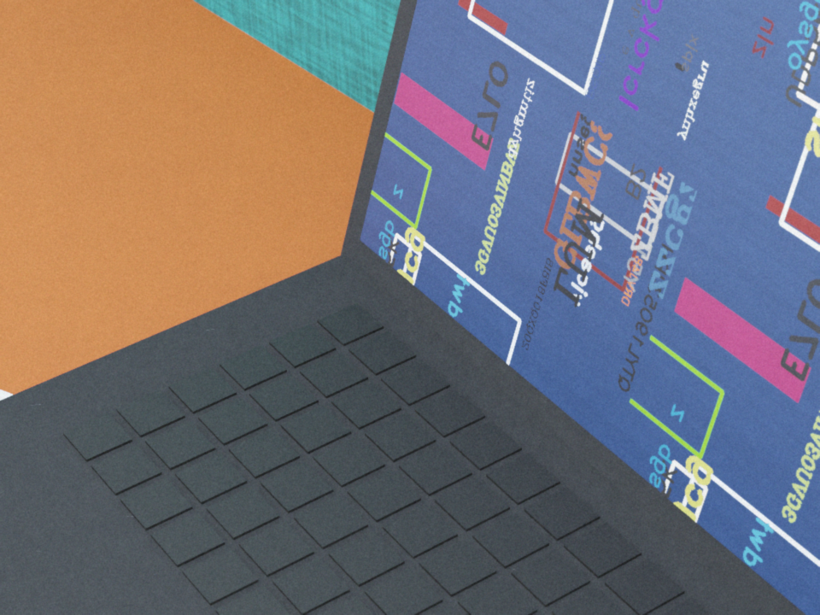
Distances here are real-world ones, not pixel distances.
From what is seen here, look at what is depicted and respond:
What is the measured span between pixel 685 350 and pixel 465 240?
4.00 inches

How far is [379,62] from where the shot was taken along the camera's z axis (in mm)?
782

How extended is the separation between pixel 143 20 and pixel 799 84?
404 millimetres

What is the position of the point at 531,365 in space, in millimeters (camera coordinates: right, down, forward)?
(38, 18, 630)

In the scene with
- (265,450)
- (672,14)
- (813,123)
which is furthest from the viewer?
(265,450)

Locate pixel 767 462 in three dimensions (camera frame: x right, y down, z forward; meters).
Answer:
(0.099, 0.043, 0.555)

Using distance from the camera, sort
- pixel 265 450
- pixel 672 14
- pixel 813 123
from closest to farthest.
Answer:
pixel 813 123, pixel 672 14, pixel 265 450

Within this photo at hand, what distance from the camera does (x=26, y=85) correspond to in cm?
82.6

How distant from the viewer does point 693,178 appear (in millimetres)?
566

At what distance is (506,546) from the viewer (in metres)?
0.585

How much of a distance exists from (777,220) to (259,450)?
17.9 centimetres

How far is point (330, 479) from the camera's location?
2.008 ft

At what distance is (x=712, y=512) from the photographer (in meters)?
0.574

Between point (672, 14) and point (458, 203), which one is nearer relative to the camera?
point (672, 14)

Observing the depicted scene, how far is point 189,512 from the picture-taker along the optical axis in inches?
23.73

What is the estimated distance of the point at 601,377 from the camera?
60.5cm

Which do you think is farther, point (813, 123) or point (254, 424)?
point (254, 424)

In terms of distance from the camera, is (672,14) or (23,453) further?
(23,453)

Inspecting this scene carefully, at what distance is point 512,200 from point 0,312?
0.637ft

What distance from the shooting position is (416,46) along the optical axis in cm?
65.9

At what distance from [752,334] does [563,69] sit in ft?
0.345

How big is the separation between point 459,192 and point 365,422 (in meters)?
0.081

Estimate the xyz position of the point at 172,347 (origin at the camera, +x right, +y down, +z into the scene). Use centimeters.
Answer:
(-7.8, 1.3, 66.6)
